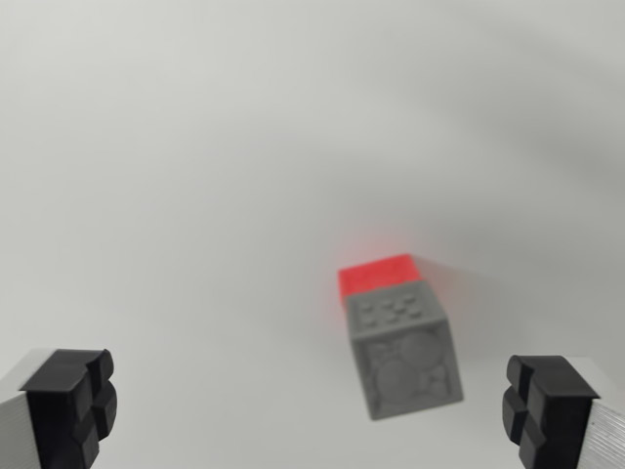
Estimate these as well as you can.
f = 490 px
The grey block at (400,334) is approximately 5.2 cm in width.
